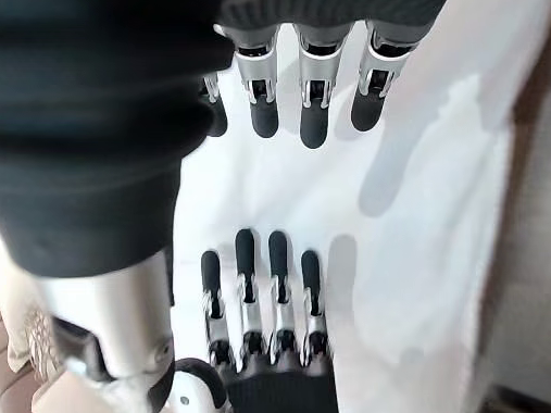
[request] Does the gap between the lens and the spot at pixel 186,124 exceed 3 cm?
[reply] Yes.
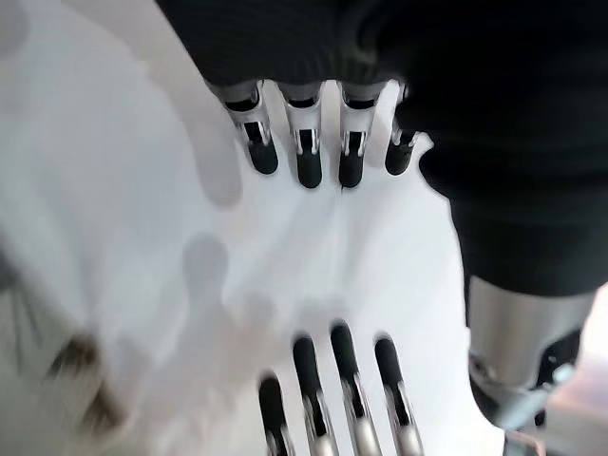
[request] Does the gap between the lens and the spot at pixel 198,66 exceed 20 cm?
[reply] No.
